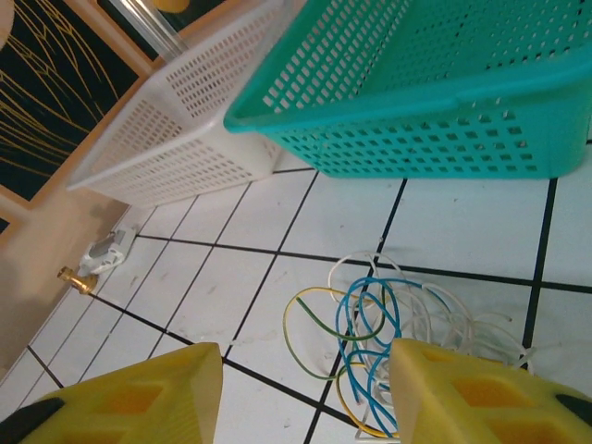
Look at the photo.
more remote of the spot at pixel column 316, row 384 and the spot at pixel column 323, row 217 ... the spot at pixel column 323, row 217
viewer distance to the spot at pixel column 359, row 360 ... 0.224 meters
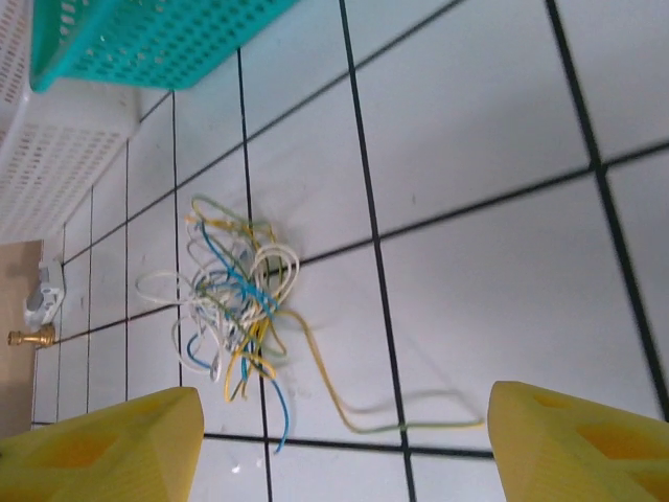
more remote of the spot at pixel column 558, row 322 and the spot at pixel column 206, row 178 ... the spot at pixel column 206, row 178
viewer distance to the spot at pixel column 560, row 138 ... 0.157 meters
